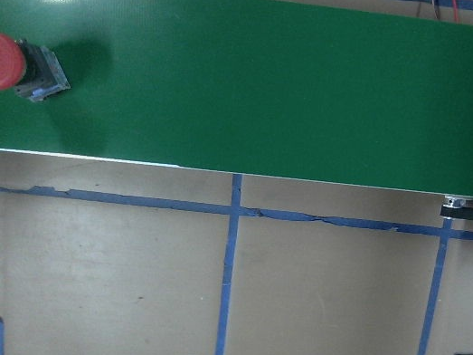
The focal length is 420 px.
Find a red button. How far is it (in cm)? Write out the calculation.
Position in the image: (13, 63)
Edges: (13, 40), (13, 85)
Apparent span = 85 - 40 = 45 px
Physical span ≈ 3.2 cm
Depth = focal length * physical span / apparent span = 420 * 3.2 / 45 = 29.9 cm
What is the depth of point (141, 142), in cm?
37.0
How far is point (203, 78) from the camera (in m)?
0.363
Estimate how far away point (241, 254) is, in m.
0.467
